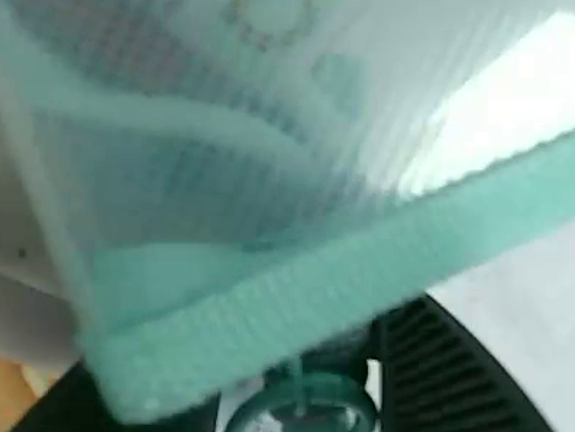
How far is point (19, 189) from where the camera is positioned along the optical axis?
116 millimetres

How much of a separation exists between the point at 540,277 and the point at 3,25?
0.11 metres

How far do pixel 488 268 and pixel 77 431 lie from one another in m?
0.08

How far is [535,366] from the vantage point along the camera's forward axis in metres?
0.14

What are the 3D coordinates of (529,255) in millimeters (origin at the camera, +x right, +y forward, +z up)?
(50, 134, -8)

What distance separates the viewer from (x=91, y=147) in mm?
109

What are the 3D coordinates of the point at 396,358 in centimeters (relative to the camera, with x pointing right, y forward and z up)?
(1.7, 10.0, -2.2)

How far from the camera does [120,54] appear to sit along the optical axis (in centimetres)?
11.0

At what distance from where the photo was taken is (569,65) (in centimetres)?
12.4

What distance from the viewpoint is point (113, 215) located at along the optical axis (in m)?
0.11

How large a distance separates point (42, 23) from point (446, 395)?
0.09m

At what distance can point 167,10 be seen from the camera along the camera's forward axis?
4.37 inches

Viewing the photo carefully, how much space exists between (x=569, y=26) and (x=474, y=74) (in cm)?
2.1

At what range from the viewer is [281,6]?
114 millimetres

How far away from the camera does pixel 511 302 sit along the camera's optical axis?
0.447ft

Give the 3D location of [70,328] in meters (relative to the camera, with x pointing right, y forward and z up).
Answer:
(-0.038, 0.119, -0.020)
